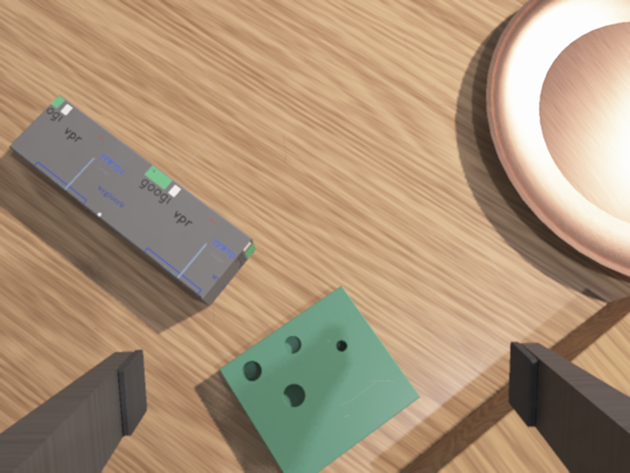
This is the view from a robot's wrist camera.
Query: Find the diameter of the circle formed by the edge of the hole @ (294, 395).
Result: 1.1 centimeters
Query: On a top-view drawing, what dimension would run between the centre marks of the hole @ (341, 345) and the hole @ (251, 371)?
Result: 4.5 centimeters
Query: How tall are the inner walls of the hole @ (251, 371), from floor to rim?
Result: 1.0 centimeters
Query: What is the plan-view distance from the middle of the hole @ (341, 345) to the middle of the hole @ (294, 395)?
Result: 3.3 centimeters
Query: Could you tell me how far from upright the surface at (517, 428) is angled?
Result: 90°
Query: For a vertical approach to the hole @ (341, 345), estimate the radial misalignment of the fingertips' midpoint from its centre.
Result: 2.0 centimeters
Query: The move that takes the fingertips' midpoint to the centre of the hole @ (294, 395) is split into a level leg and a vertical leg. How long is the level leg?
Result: 1.5 centimeters
